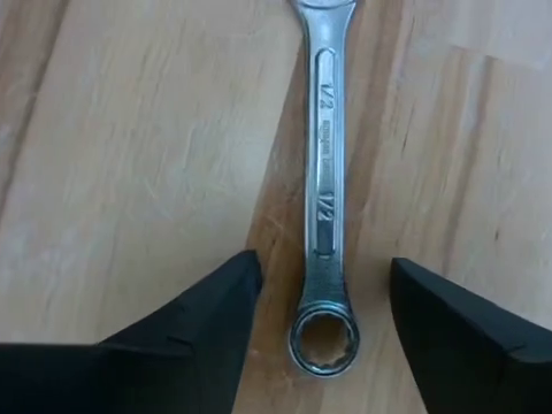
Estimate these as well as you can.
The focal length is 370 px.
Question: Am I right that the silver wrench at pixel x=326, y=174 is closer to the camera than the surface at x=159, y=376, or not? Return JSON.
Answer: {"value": false}

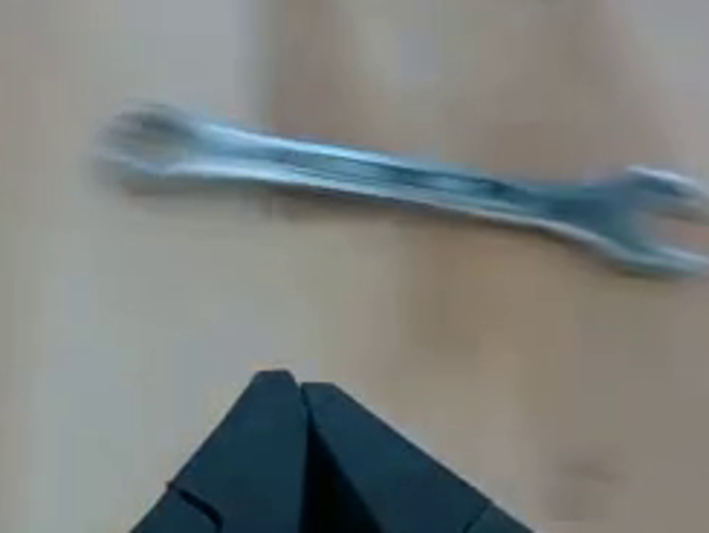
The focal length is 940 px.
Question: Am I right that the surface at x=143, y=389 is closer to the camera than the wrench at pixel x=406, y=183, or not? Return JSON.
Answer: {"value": true}

